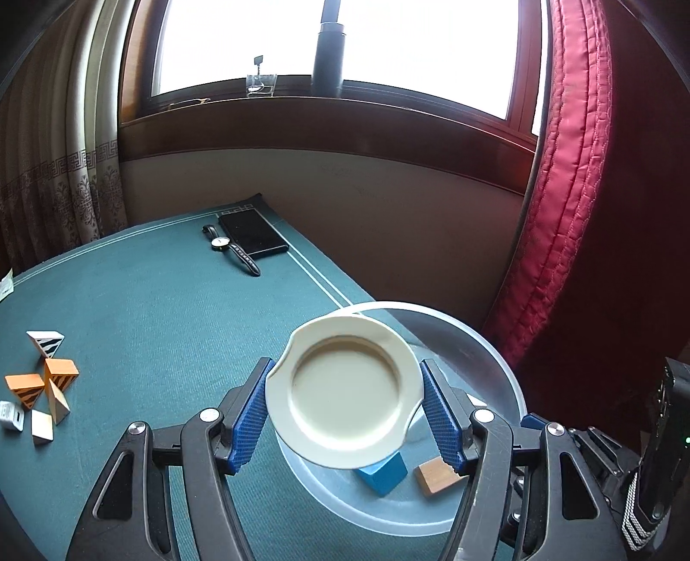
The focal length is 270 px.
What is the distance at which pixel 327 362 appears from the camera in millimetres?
103

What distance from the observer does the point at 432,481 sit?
154mm

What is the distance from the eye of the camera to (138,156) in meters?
0.47

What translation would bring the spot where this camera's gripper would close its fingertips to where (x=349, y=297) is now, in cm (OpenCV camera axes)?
(0.6, -2.9, 20.5)

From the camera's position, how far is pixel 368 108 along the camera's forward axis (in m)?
0.42

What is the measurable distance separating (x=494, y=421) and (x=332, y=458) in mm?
58

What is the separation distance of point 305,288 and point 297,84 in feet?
1.57

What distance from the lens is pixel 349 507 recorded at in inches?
4.80

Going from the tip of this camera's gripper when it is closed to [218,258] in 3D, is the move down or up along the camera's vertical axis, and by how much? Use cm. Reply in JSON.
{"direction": "up", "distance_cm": 8.5}

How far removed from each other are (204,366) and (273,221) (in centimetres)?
32.1

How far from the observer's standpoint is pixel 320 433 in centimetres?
9.3

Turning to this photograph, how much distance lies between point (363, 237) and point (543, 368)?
480 mm

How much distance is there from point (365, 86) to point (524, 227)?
481 mm

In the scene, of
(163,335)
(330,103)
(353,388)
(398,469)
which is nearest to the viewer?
(353,388)

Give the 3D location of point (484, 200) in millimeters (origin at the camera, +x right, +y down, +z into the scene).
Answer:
(313, -206, 509)

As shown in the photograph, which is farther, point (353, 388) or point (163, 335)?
point (163, 335)

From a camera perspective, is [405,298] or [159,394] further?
[405,298]

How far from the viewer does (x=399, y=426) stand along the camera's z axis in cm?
9.2

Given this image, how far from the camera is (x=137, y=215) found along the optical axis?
0.57m

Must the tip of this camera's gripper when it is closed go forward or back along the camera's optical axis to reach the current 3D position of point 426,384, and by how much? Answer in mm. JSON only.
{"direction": "back", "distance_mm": 31}

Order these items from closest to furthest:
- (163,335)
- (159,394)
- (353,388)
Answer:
(353,388), (159,394), (163,335)

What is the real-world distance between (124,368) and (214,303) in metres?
0.14

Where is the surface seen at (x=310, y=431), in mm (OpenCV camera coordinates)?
(-13, 54, 93)

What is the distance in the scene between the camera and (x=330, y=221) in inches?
22.56

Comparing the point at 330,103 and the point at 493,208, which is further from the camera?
the point at 493,208

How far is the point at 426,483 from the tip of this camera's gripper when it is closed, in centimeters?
12.7

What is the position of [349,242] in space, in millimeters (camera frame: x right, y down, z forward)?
(10, -114, 601)
